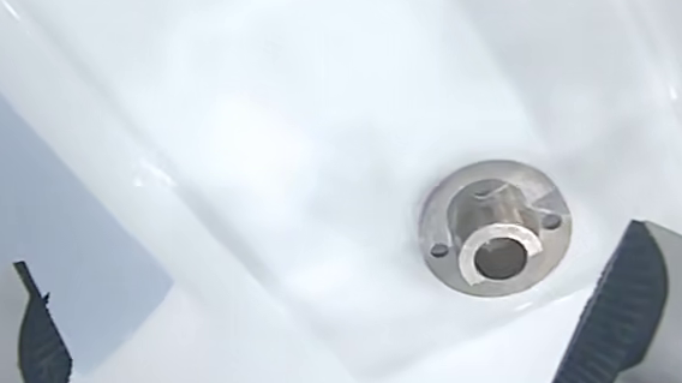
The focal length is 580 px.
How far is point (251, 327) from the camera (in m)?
0.247
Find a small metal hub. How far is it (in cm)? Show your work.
Pixel: (492, 229)
Edge pixels: (419, 228), (570, 228)
Apparent size = 570 − 419 = 151 px
True size ≈ 5.6 cm
Depth = focal length × true size ÷ apparent size = 580 × 5.6 ÷ 151 = 21.5 cm
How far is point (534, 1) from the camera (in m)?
0.183
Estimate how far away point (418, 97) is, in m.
0.199
